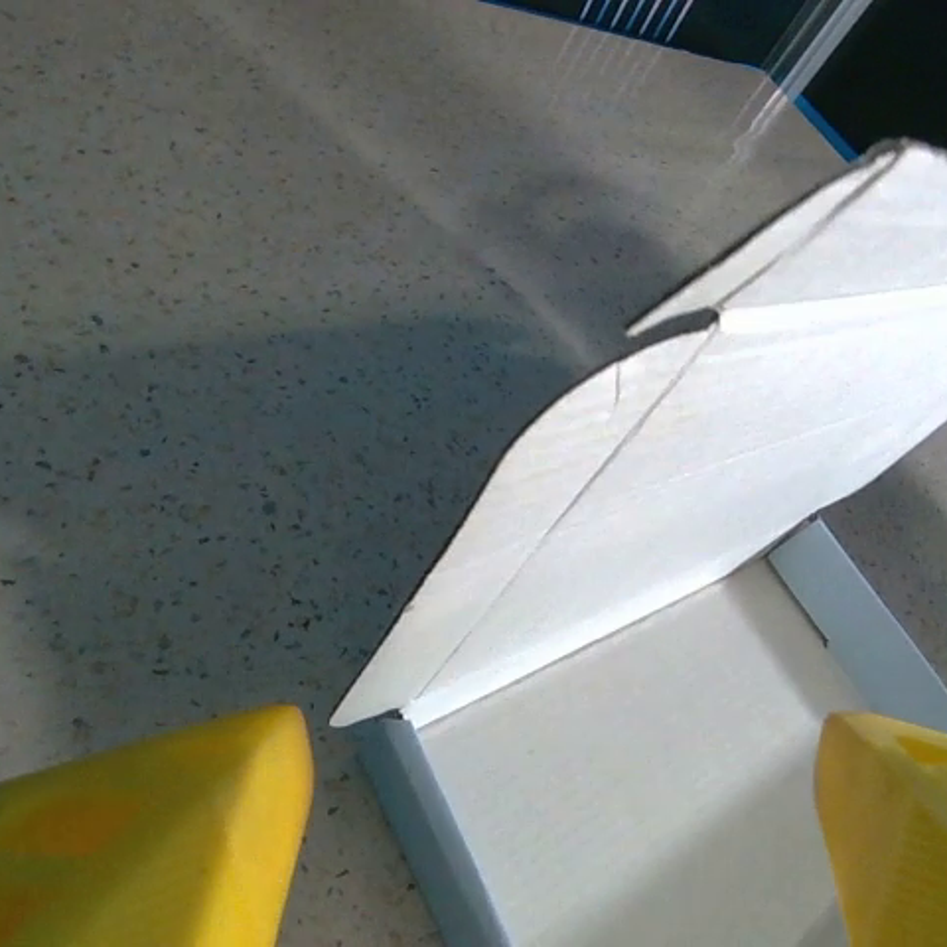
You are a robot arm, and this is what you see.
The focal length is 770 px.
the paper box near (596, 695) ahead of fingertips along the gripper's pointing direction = 12.4 cm
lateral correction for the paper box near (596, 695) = right
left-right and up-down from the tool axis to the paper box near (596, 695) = right: 1.2 cm, down: 10.7 cm
